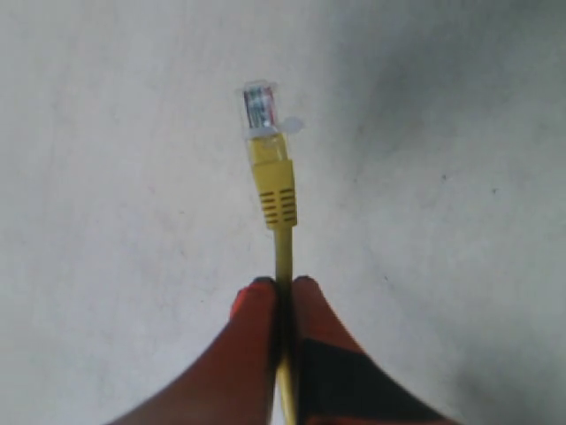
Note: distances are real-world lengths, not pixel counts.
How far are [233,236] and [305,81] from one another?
68mm

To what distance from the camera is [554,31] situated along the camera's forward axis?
15.1 centimetres

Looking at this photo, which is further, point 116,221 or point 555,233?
point 116,221

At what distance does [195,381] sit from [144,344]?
0.14 metres

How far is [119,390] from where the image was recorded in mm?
197

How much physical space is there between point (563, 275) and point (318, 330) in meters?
0.12

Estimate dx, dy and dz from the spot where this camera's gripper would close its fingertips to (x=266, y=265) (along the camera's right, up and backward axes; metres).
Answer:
(-0.008, 0.002, -0.058)

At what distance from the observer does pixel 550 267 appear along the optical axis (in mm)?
162

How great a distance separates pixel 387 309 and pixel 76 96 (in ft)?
0.50

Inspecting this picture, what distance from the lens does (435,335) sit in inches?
6.72

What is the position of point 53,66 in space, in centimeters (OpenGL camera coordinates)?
(-9.4, 5.2, -18.1)

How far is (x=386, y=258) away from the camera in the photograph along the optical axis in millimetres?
169

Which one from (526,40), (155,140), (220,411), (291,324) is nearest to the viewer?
(220,411)

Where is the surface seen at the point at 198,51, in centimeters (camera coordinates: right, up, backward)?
(-3.2, 5.5, -17.0)

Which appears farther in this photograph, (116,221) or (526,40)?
(116,221)

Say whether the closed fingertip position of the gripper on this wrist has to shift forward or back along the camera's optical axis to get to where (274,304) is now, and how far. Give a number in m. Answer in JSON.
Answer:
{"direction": "back", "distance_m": 0.022}

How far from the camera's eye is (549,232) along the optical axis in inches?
6.31

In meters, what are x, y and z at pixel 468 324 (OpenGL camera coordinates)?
(0.071, -0.050, -0.168)

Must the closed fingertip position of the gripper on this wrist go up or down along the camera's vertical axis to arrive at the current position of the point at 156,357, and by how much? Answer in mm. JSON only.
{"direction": "down", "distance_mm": 40}

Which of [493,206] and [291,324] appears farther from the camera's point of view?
[493,206]

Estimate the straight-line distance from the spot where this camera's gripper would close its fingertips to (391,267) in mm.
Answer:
65

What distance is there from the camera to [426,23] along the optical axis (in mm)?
156

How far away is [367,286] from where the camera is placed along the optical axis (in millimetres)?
172

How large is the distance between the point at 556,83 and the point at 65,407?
9.62 inches

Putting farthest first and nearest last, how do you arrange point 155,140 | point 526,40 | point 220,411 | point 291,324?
1. point 155,140
2. point 526,40
3. point 291,324
4. point 220,411

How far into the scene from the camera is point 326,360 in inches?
3.02

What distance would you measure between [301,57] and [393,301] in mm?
101
